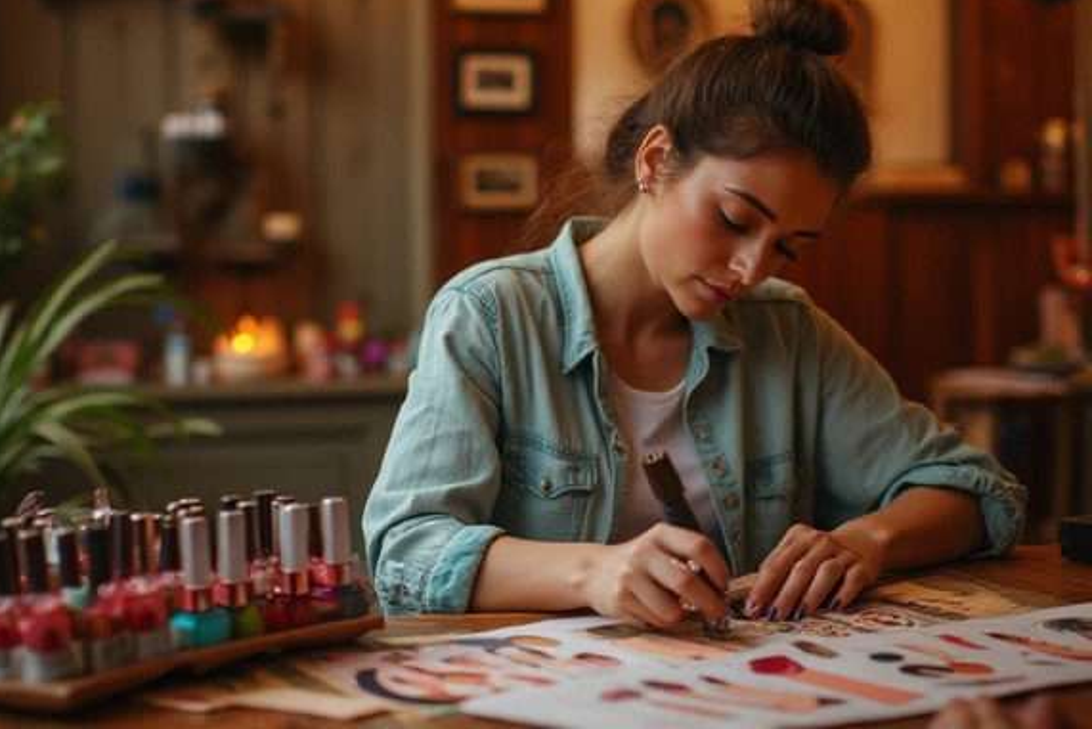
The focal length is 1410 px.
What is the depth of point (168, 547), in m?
1.178
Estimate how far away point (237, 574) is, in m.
1.160
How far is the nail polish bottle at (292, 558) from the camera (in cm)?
120.0
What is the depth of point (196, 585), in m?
1.132
